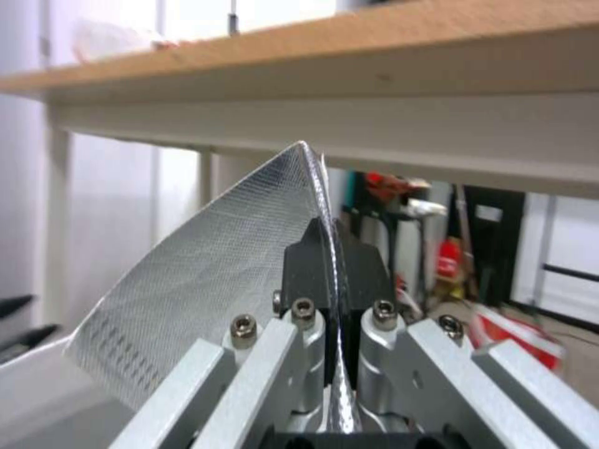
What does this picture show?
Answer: It shows a close view of a metal gripper pinching a shiny grey item below a wooden surface, with a cluttered room blurred in the background.
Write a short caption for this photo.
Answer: A robot gripper holds a thin, silvery sheet-like item beneath a wooden tabletop.
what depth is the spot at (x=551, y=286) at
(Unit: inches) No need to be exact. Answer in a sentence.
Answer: I'd say 92 inches.
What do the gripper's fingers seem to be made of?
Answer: They seem to be made of silver-coloured metal.
